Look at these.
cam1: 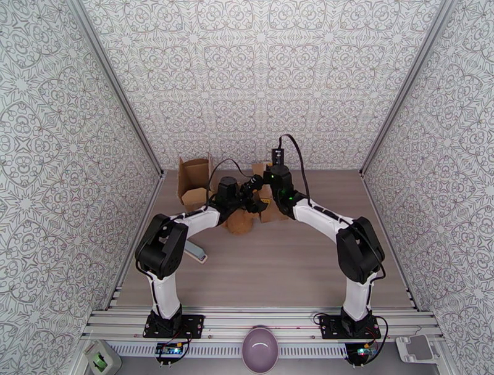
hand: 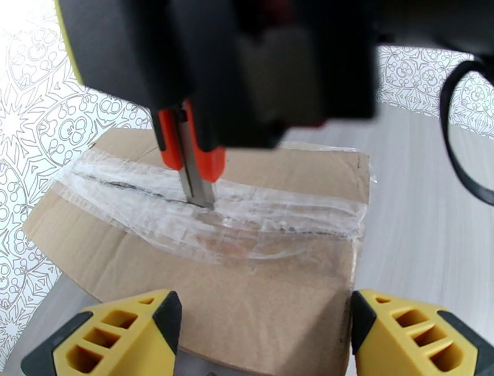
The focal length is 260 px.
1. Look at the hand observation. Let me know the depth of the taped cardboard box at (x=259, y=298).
~10.1 centimetres.
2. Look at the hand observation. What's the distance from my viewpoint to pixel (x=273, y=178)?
~15.4 centimetres.
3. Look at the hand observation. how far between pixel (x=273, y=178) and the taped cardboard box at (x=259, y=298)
~7.3 centimetres.
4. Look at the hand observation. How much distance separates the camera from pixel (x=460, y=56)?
~39.8 centimetres.
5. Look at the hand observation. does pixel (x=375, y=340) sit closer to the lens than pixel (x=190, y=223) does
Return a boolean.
True
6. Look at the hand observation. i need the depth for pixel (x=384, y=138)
~43.3 centimetres.
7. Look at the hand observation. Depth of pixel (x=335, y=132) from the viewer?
~45.3 centimetres.
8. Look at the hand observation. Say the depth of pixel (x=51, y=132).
~25.2 centimetres.
